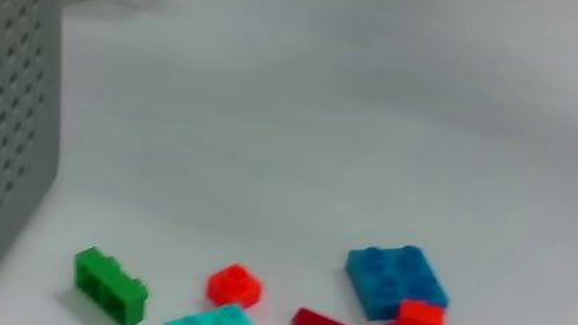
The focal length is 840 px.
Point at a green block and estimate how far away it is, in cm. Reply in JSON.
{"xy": [120, 295], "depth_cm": 30.6}
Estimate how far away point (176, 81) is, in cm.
45.5
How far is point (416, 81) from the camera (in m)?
0.477
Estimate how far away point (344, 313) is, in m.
0.330
